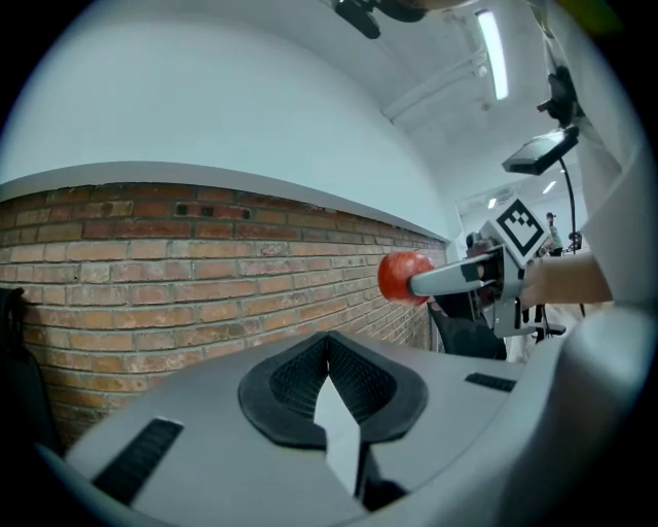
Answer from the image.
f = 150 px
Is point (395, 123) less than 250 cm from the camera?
Yes
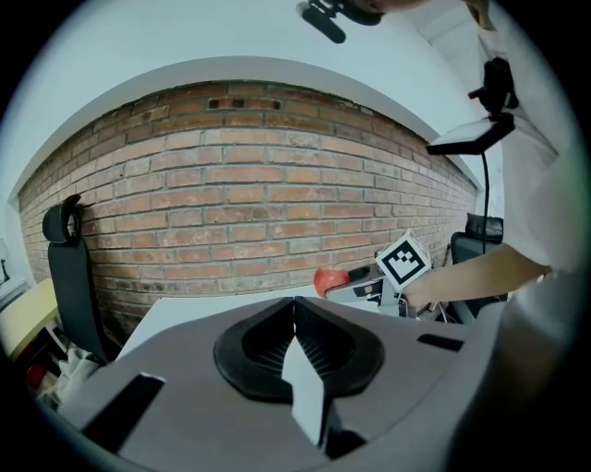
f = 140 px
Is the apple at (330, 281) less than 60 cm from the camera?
Yes
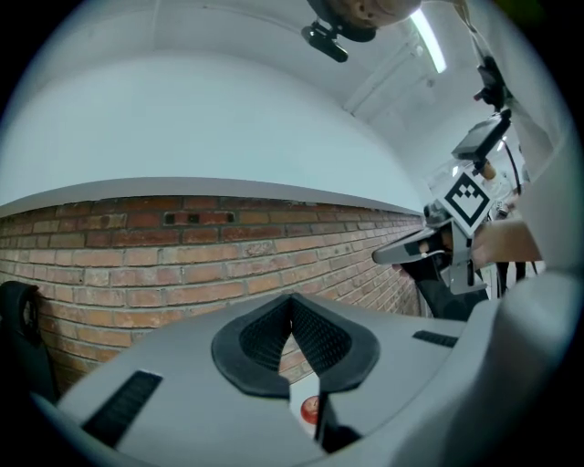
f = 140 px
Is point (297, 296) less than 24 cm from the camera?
Yes
